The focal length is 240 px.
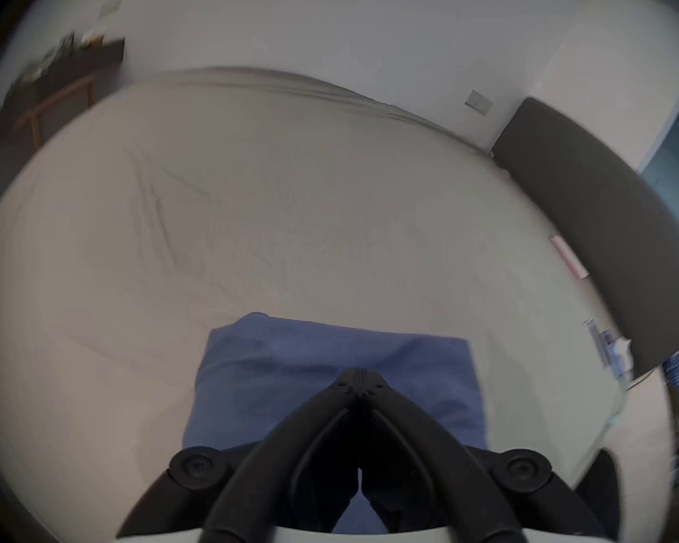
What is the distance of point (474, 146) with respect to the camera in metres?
1.102

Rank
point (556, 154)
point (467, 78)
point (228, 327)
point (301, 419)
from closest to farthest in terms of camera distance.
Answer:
point (301, 419), point (228, 327), point (556, 154), point (467, 78)

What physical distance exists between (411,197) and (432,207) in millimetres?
48

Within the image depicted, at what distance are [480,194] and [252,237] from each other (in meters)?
0.636

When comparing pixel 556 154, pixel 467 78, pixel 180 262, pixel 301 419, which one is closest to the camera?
pixel 301 419

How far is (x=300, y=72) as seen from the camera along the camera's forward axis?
0.858 meters

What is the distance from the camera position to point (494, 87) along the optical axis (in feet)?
2.837

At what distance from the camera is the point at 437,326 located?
25.7 cm

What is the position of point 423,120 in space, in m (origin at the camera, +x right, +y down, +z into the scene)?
(0.418, -0.783, 1.008)

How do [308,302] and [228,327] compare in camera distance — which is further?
[308,302]

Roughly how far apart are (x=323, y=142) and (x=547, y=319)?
23.54 inches

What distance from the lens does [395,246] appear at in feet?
1.056

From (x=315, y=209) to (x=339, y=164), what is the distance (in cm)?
16.1

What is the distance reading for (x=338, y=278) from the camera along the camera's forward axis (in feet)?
0.857

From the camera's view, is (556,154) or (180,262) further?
(556,154)

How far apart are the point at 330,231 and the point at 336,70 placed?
1.063 meters

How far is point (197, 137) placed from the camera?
0.364 m

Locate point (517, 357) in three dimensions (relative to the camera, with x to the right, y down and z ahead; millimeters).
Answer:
(250, 125, 257)

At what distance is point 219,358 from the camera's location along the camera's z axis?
0.560 ft

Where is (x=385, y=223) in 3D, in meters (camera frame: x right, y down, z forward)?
(0.070, -0.073, 0.350)

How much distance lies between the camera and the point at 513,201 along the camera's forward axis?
70.1 centimetres

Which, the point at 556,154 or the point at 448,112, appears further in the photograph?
the point at 448,112

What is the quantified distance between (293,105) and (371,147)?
30.2 centimetres
